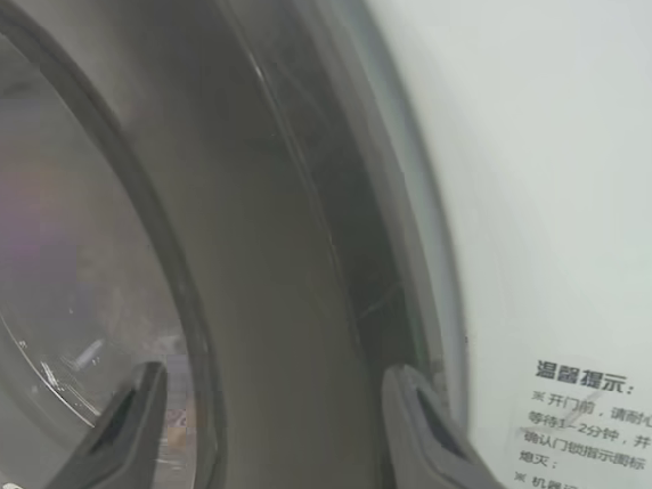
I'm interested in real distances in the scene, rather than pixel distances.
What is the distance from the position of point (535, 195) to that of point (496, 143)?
0.015 m

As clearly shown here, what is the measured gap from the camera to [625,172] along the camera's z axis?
0.426 ft

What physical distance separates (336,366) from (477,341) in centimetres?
4.4

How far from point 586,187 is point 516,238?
0.018 meters

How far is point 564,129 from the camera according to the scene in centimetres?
13.3

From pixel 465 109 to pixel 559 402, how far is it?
3.05 inches

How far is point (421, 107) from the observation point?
0.145m

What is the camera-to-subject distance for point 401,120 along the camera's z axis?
14.8cm

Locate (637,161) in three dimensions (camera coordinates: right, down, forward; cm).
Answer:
(6.4, -1.7, 12.8)

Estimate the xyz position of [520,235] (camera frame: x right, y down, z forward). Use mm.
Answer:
(46, -2, 142)

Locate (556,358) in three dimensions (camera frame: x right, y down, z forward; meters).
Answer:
(0.058, 0.029, 0.145)

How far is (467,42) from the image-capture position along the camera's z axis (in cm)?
13.7

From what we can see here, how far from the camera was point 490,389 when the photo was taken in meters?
0.154

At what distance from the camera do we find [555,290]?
5.57 inches

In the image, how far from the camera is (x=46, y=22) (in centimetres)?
14.8

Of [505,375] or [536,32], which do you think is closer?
[536,32]

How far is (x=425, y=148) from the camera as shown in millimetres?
147

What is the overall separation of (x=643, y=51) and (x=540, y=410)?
0.086m

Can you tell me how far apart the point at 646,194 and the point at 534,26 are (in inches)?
1.68
